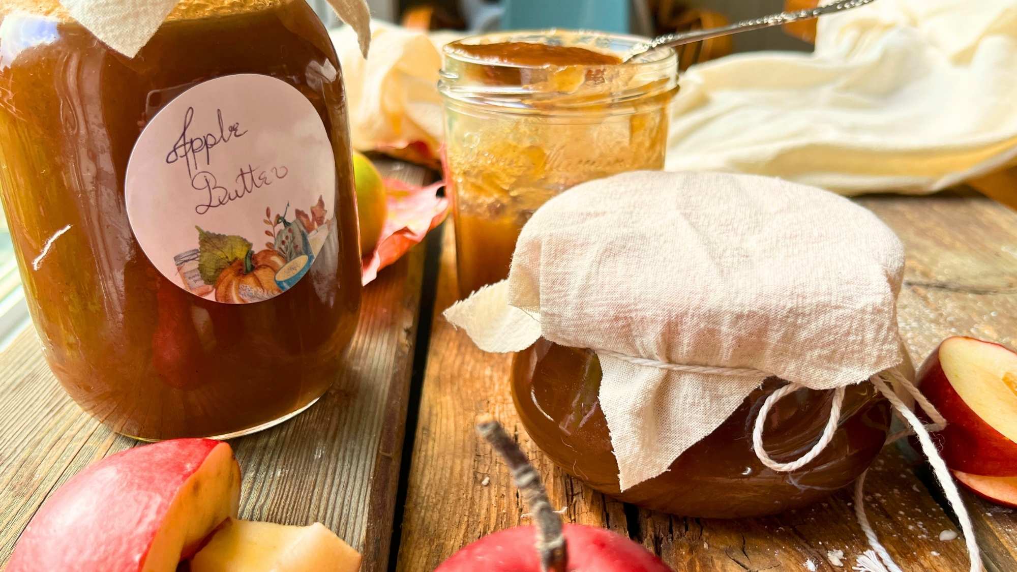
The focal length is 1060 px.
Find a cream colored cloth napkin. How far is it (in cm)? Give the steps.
Location: (697, 297)
Endpoints: (445, 313), (897, 285)
Size in pixels = sqrt((897 - 445)^2 + (313 - 285)^2) = 453 px
Actual size ≈ 10.5 cm
Distance from the camera = focal length * actual size / size in pixels = 1060 * 10.5 / 453 = 24.6 cm
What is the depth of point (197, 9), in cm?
24.3
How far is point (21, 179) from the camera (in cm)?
25.2
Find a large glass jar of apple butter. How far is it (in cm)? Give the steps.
Location: (710, 458)
Endpoints: (520, 415), (868, 464)
Size in pixels = sqrt((868 - 520)^2 + (464 - 415)^2) = 351 px
Actual size ≈ 8.5 cm
Distance from the camera = focal length * actual size / size in pixels = 1060 * 8.5 / 351 = 25.7 cm
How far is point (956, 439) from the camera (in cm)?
26.8
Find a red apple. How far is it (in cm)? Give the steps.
Location: (133, 510)
Endpoints: (7, 565), (239, 469)
Size in pixels = sqrt((239 - 7)^2 + (565 - 469)^2) = 251 px
Actual size ≈ 5.3 cm
Distance from the camera = focal length * actual size / size in pixels = 1060 * 5.3 / 251 = 22.4 cm
